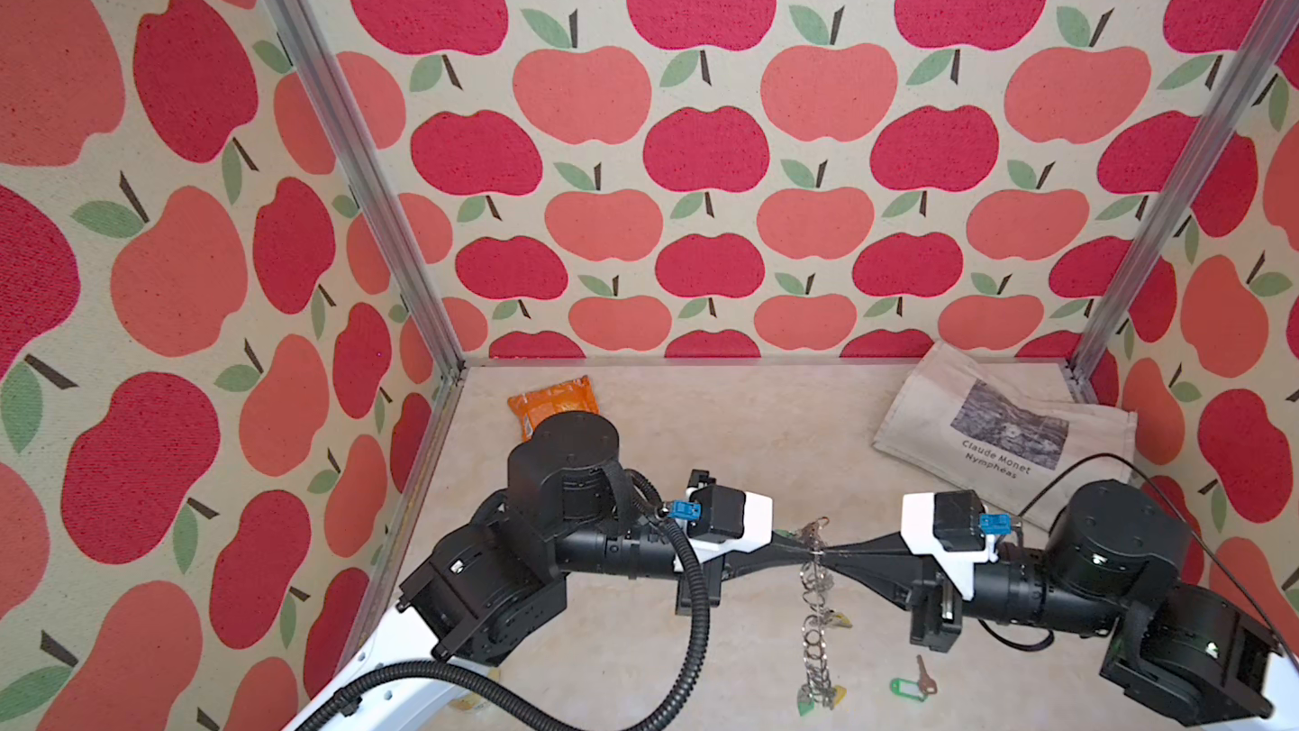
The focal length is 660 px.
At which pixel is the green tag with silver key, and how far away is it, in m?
(919, 689), 0.849 m
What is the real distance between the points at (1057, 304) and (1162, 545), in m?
0.901
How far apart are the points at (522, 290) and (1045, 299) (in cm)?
93.4
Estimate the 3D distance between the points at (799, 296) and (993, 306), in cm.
35.0
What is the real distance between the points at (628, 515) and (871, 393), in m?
0.797
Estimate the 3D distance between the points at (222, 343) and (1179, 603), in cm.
91.8
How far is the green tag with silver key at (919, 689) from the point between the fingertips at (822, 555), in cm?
44.6
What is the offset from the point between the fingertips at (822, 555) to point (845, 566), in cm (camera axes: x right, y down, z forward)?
1.7, 0.8, -0.2
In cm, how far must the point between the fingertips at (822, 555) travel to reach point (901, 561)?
6.5
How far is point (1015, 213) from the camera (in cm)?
104.8
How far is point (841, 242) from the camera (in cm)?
110.2
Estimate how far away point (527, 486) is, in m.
0.415
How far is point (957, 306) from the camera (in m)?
1.176
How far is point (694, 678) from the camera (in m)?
0.338
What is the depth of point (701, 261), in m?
1.123
